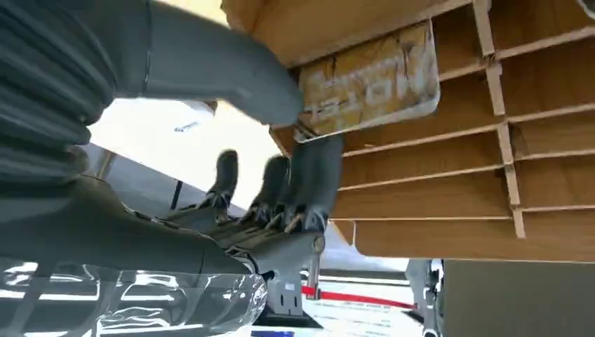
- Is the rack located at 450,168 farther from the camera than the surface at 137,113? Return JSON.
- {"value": false}
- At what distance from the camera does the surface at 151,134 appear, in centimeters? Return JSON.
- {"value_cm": 37.8}
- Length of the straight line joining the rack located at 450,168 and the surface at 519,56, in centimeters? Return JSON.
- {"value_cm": 5.3}
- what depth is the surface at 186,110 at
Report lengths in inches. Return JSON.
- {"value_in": 10.6}
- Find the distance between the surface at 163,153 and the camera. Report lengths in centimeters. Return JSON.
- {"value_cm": 42.8}
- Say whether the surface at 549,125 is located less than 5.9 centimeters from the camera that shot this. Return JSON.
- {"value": false}
